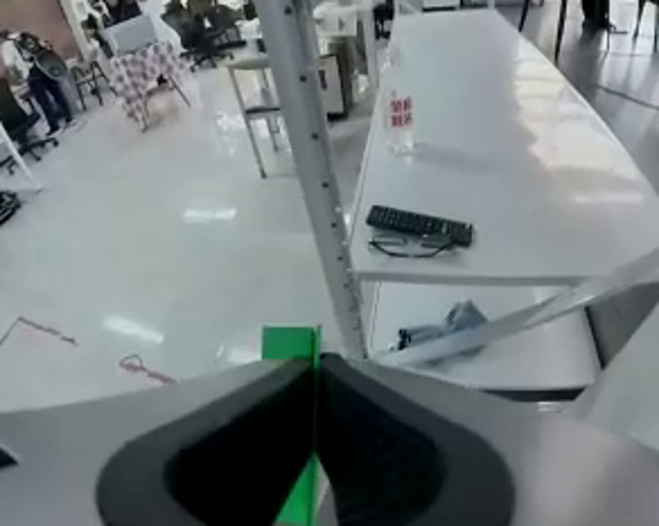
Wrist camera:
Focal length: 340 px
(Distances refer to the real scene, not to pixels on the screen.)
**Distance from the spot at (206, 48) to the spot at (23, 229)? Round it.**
3.3 m.

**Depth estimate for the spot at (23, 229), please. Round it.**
1.9 m.

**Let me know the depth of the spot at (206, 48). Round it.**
3.8 m.

